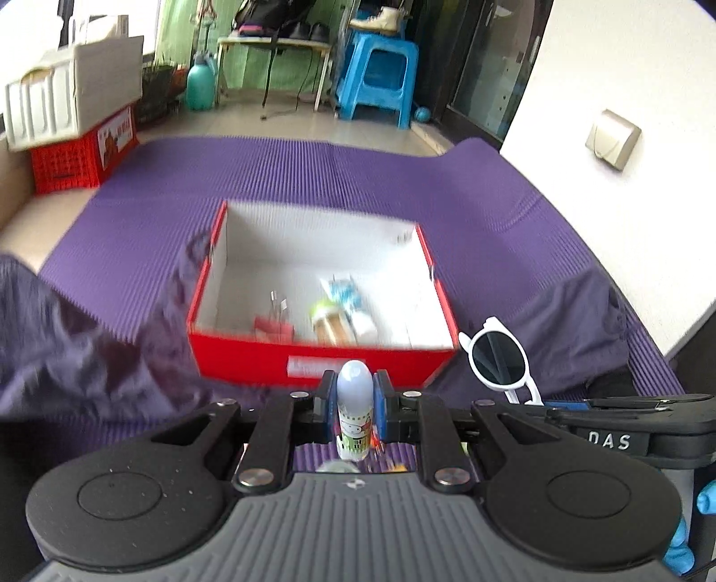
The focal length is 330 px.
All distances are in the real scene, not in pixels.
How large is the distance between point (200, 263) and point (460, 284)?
44.6cm

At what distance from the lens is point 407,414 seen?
0.098 m

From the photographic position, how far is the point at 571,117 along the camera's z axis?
1.929 ft

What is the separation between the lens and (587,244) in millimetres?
592

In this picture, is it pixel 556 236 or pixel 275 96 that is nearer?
pixel 556 236

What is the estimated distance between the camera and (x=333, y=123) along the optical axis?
4.064ft

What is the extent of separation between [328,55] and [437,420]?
5.098 ft

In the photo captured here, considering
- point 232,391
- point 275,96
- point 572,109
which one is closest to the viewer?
point 232,391

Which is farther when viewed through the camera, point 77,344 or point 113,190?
point 113,190

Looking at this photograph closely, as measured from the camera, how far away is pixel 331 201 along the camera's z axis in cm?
71.9

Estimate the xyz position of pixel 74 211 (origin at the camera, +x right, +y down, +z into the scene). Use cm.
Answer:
(-63.2, -19.3, 54.1)

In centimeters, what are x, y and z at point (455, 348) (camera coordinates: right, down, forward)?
(10.5, 5.4, 33.5)

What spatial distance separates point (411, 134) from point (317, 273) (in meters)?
1.117

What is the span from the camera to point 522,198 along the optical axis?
2.497 feet

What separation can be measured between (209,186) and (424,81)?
4.313ft

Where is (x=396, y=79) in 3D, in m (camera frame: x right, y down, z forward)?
(0.194, -0.993, 1.296)

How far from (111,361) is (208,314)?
0.125 m

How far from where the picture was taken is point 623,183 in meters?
0.482

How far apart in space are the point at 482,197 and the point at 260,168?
1.981 feet

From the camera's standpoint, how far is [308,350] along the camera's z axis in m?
0.309

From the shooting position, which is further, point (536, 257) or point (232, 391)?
point (536, 257)

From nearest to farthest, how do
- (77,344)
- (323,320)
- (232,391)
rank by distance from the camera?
(77,344) < (232,391) < (323,320)

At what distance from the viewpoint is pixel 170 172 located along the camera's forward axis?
70.6 centimetres
